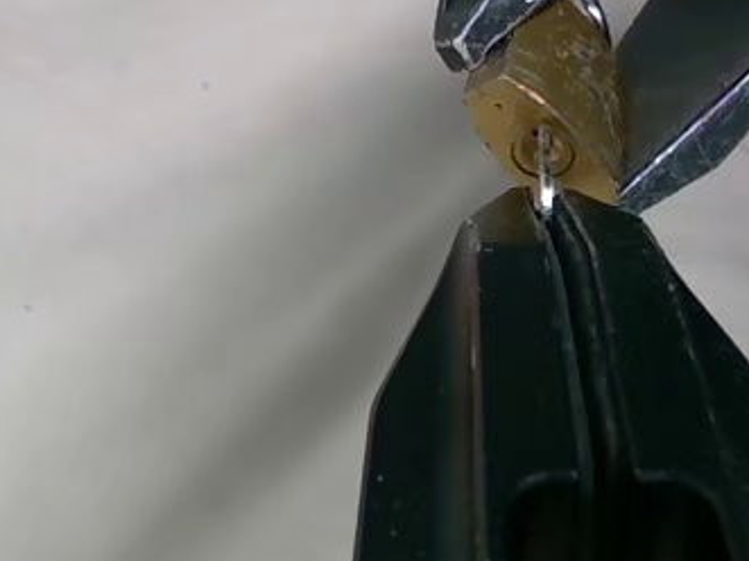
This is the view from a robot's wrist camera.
Question: what depth is the brass padlock at (548, 80) at
I need it in cm. Leave out the unit.
Answer: 10.2

Question: Width of the brass padlock at (548, 80) please. I need it in cm. Leave out the unit.
Answer: 2.2

